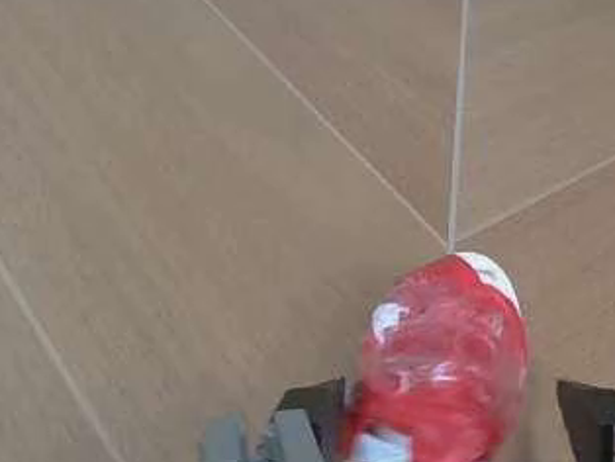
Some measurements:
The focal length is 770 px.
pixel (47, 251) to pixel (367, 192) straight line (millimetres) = 118
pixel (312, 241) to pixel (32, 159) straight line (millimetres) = 108
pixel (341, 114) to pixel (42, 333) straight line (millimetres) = 154
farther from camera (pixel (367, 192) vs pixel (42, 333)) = pixel (367, 192)
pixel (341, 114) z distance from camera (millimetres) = 338
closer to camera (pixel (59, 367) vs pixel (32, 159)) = pixel (59, 367)
